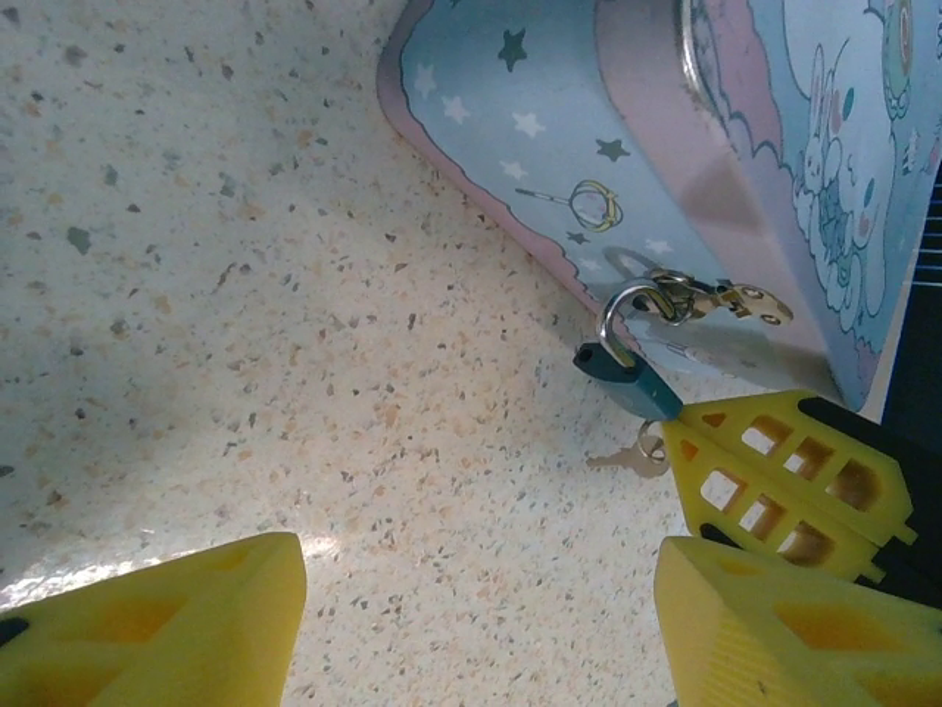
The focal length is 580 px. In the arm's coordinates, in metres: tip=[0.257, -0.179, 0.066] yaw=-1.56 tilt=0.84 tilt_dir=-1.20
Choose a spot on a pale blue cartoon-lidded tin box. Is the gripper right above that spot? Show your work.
Pale blue cartoon-lidded tin box: pixel (730, 146)
Spot straight below the gripper: (304, 466)
Gap right in the picture ≈ 0.037 m
Gap up in the picture ≈ 0.066 m
Picture right, in the arm's axes = (cos(yaw), sin(yaw)) = (cos(-1.56), sin(-1.56)) = (0.011, -1.000)
Picture up, in the arm's axes = (-sin(yaw), cos(yaw)) = (1.000, 0.011)
Move = gap right × picture right + gap up × picture up = 0.037 × (0.011, -1.000) + 0.066 × (1.000, 0.011) = (0.066, -0.036) m
Goal = tip + move = (0.257, -0.179) + (0.066, -0.036) = (0.323, -0.215) m
Distance to move = √(0.066² + (-0.036)²) = 0.075 m
Lined up (within 0.02 m)? 0.075 ≥ 0.02, so no
